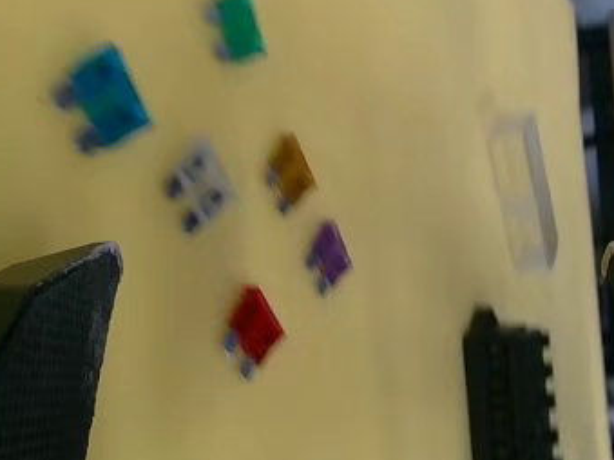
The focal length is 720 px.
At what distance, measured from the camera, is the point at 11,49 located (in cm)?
13.1

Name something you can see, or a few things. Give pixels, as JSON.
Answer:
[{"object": "clear cover", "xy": [520, 194]}]

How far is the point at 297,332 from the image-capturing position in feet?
0.686

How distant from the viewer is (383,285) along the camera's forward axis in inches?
10.43

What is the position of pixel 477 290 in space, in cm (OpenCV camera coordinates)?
(8.7, 3.1, 36.7)

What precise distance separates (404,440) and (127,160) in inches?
6.59

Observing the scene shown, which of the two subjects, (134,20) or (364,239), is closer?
(134,20)

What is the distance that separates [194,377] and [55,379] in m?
0.091

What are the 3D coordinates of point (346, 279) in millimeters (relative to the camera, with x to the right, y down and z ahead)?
(13, 17, 240)

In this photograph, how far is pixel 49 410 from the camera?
0.077 metres

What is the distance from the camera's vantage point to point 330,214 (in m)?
0.234

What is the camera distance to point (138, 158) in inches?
6.20

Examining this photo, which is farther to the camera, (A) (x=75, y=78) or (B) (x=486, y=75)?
(B) (x=486, y=75)

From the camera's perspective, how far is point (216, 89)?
0.185 m

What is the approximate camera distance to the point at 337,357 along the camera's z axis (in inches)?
9.03

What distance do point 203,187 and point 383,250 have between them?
0.362ft

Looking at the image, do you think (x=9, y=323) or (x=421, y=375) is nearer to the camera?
(x=9, y=323)

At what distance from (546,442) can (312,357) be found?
176mm
